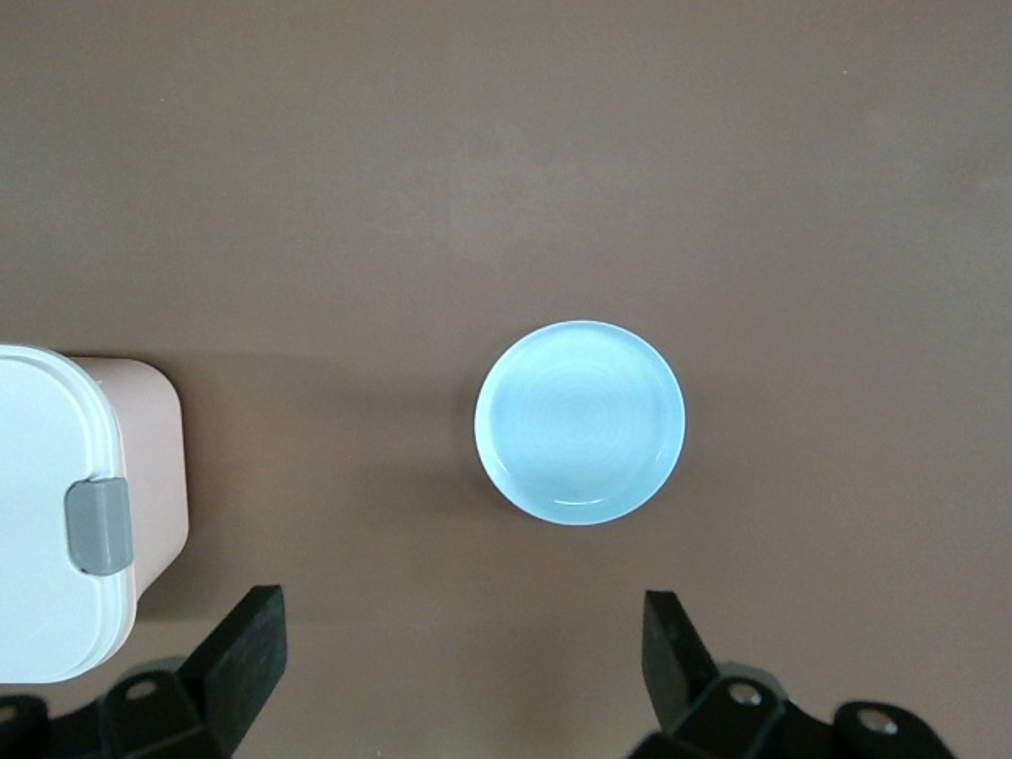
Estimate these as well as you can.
The blue plate at pixel [579, 422] needs to end up where the box at pixel [64, 522] is; how far left/right, up/down and forward/back should it go by the camera's axes? (in cm) Answer: 35.6 left, 5.6 down and 14.9 back
For grasp planning: is the width of the blue plate at pixel [579, 422] more than 40 cm? True or false? Answer: False.
